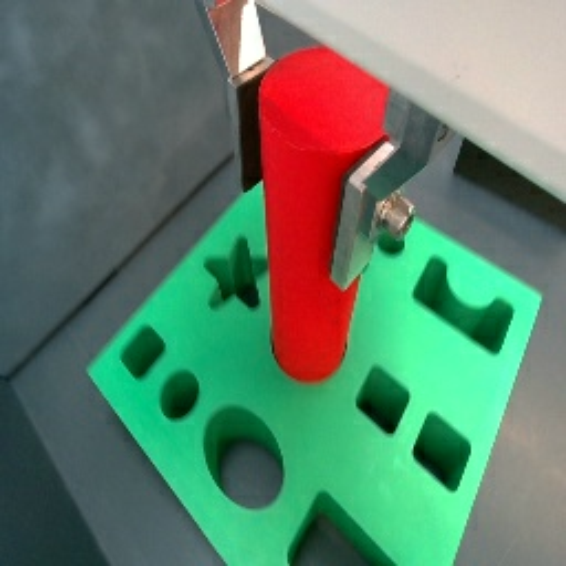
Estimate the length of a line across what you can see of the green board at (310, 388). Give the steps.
True span ≈ 24.7 cm
Opposite edges: (125, 327), (490, 448)
Span in pixels = √((490 - 125)² + (448 - 327)²) = 385 px
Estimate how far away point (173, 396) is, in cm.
24.4
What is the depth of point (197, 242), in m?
0.355
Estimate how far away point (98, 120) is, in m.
0.331
